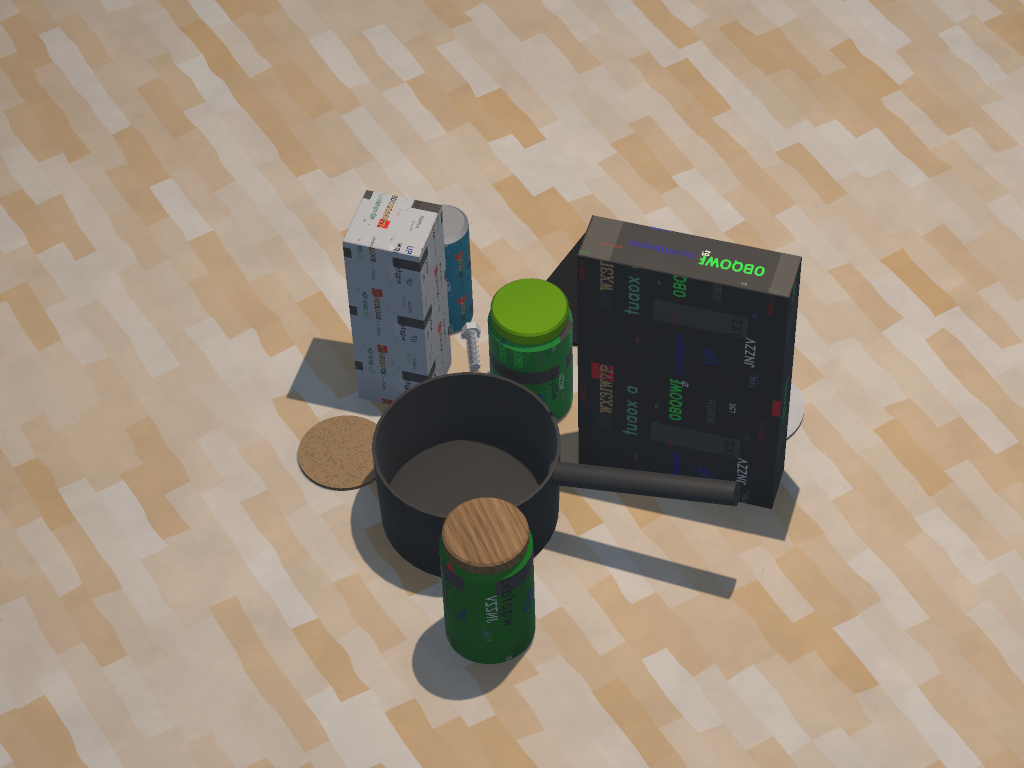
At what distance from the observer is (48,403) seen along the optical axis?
8.535ft

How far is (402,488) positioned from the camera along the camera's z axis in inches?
99.19

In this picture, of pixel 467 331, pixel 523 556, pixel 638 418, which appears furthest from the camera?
pixel 467 331

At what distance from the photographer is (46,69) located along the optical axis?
290.3cm

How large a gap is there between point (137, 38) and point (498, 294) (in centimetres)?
65.3

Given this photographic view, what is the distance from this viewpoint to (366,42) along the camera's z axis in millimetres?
2918

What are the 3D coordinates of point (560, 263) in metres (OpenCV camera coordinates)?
(0.048, -0.120, 2.693)

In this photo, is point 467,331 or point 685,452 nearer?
point 685,452

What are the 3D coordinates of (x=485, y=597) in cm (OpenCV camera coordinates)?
(-2.3, 18.2, 231.1)

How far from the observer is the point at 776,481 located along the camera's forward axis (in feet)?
8.152

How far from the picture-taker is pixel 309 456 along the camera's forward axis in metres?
2.547

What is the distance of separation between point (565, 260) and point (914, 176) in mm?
376

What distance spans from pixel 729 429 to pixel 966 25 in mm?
709

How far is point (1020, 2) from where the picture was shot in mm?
2935

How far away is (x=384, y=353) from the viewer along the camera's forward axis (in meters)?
2.532

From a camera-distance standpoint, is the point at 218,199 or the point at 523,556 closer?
the point at 523,556

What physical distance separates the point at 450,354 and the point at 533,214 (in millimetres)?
215

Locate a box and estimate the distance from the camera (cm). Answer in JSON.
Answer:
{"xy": [397, 294], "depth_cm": 246.1}
